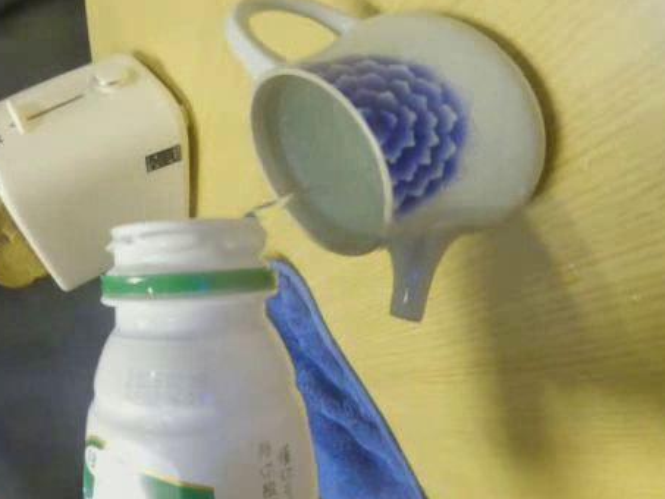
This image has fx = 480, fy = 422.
Please report the distance between the lens and the surface at [37, 135]. In cm, please. Digits only.
Answer: 31.7
How far off is the surface at [514, 269] from whoever took this picture? In cm, please. Digits only.
Answer: 22.8
What's the 3D distance the surface at [514, 269] to the surface at [37, 135]? In cm, please. Digits only.
Answer: 36.2
What is the Euclidean distance between the surface at [395, 116] and the surface at [195, 473]? In cm, please. Digits only.
Answer: 11.9
Okay, the surface at [498, 126] versus the surface at [195, 473]: which one's closer to the camera?
Answer: surface at [195, 473]
